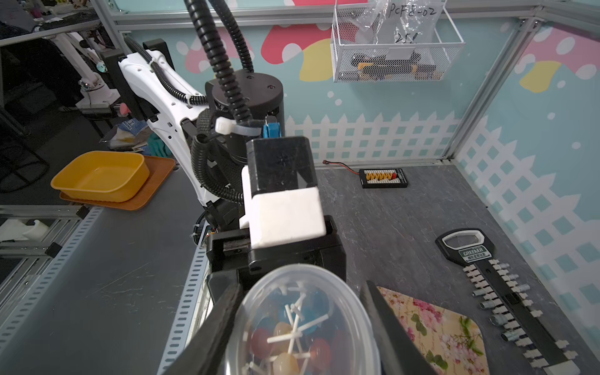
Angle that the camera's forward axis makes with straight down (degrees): 42
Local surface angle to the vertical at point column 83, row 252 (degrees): 90
